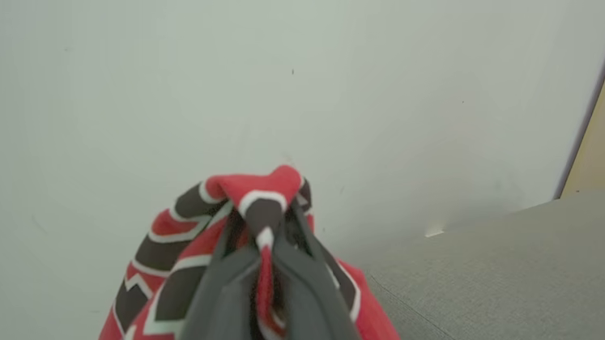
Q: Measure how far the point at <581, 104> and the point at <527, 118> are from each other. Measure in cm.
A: ~41.6 cm
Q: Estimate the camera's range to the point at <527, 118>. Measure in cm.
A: ~132.4 cm
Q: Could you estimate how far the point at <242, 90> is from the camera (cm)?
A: ~65.0 cm
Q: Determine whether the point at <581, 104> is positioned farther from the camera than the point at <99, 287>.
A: yes
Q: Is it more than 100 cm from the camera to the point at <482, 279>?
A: no
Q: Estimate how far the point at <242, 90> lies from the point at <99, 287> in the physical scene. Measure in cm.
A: ~40.0 cm
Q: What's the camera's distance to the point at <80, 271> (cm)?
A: ~57.4 cm
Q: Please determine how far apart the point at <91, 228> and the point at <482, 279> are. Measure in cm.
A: ~59.1 cm
